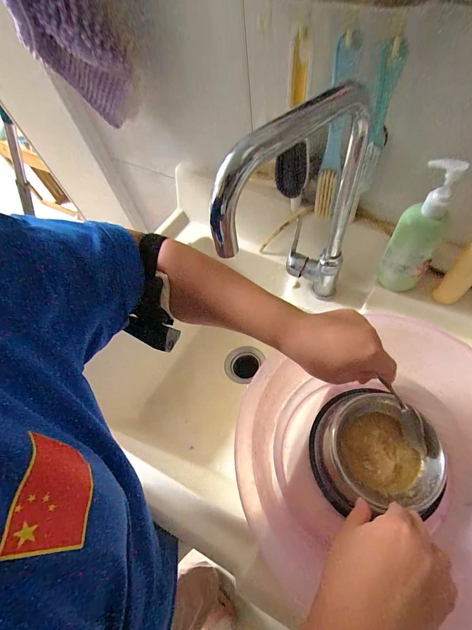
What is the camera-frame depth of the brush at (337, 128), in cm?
39.1
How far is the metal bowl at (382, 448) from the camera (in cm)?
33.5
